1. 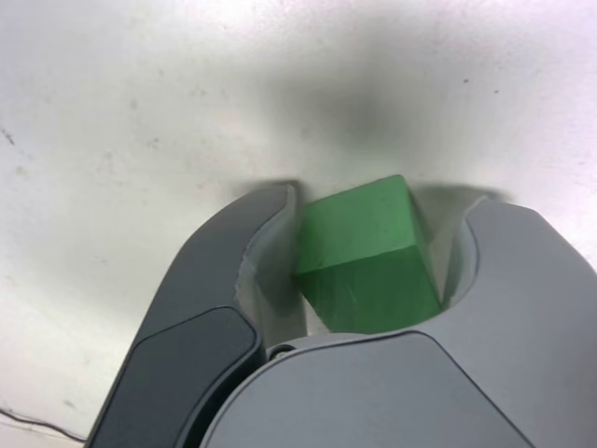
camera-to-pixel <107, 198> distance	16 cm
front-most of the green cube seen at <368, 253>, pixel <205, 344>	Pixel <205, 344>
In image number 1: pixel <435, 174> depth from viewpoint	13 cm
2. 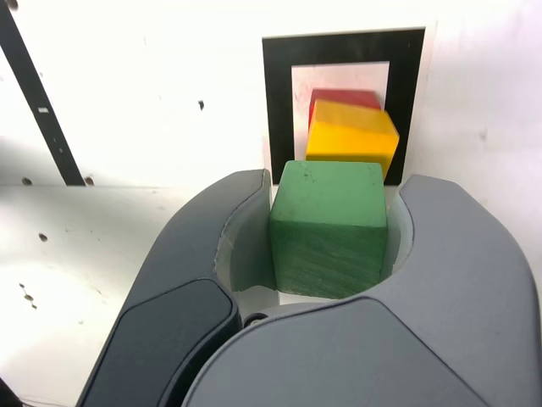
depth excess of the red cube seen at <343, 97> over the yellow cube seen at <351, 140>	7 cm
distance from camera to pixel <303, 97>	22 cm
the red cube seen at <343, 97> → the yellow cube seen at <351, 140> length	8 cm
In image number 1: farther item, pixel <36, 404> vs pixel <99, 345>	Pixel <36, 404>
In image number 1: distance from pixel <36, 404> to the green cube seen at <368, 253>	36 cm
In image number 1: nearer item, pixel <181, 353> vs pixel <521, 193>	Pixel <181, 353>
